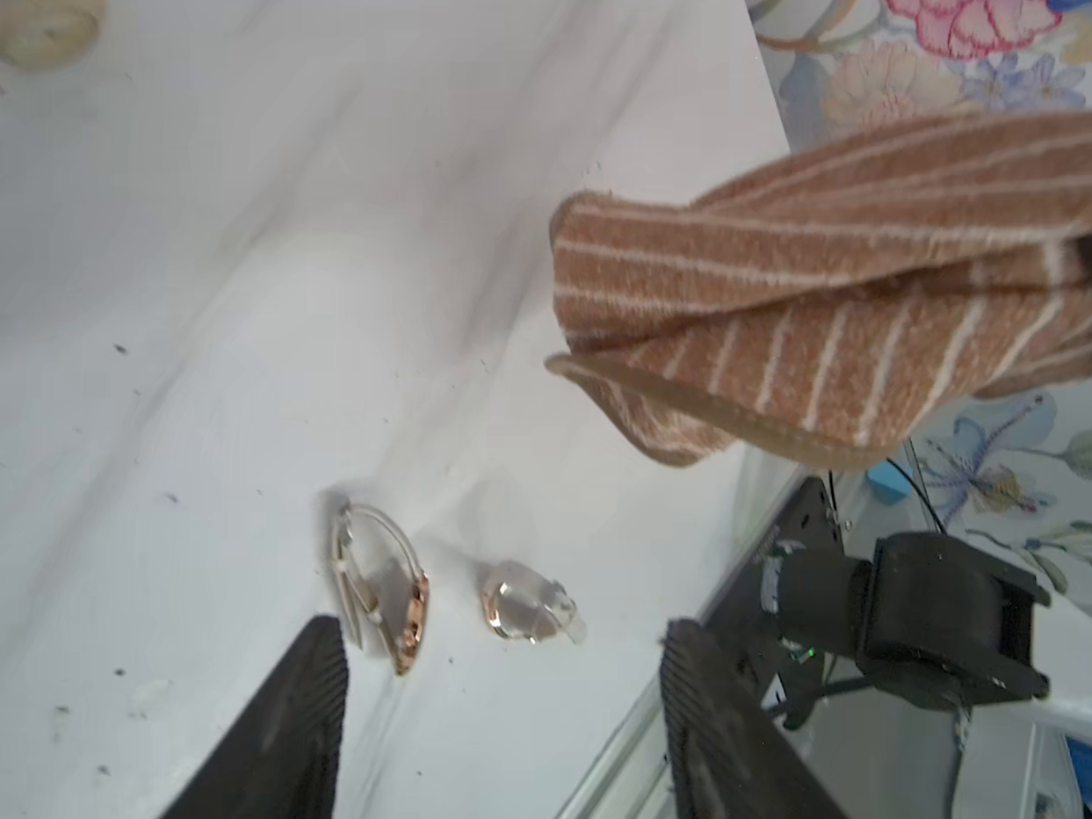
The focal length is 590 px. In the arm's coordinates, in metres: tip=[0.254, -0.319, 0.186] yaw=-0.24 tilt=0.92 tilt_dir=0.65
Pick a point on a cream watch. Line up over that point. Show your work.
Cream watch: at (37, 33)
Spot straight below the gripper: (241, 538)
Error right in the image ≈ -0.080 m
Error up in the image ≈ 0.162 m
Image right, in the arm's axes = (cos(yaw), sin(yaw)) = (cos(-0.24), sin(-0.24)) = (0.971, -0.238)
Image up, in the arm's axes = (-sin(yaw), cos(yaw)) = (0.238, 0.971)
Move = error right * image right + error up * image up = -0.080 * (0.971, -0.238) + 0.162 * (0.238, 0.971) = (-0.039, 0.176) m
New position = tip + move = (0.254, -0.319) + (-0.039, 0.176) = (0.215, -0.143) m
Length of the move = sqrt((-0.039)^2 + 0.176^2) = 0.180 m
Already lined up (within 0.02 m)? 0.180 >= 0.02, so no
